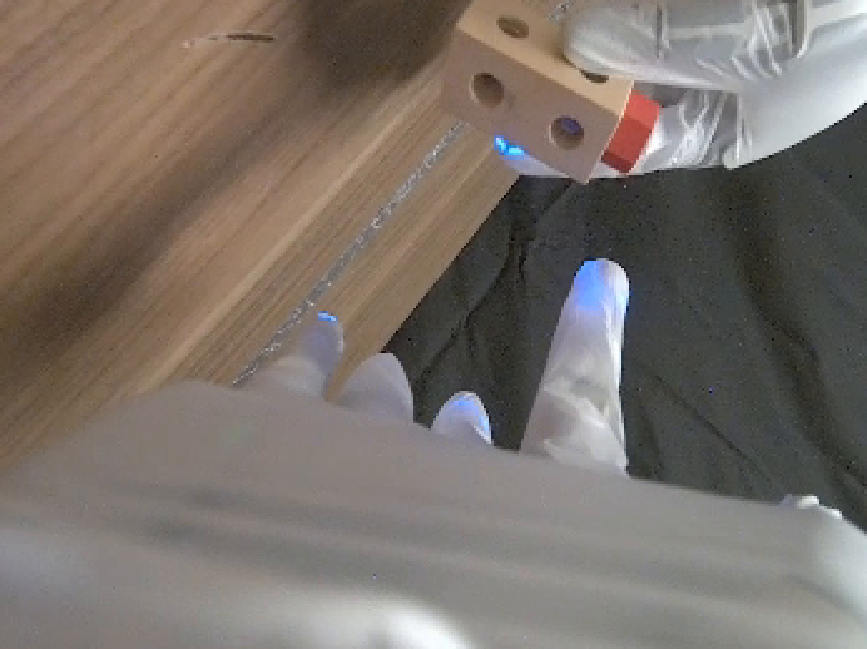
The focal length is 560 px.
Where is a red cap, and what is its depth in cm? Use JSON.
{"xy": [625, 124], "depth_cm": 19.1}
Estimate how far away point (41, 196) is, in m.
0.156
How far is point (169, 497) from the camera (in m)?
0.062
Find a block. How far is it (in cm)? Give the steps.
Position in the image: (537, 91)
Edges: (454, 28), (635, 167)
Span in the image = sqrt((635 - 454)^2 + (167 - 28)^2) = 228 px
Physical span ≈ 7.4 cm
Distance from the camera = focal length * physical span / span in the image = 560 * 7.4 / 228 = 18.2 cm
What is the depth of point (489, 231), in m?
0.678
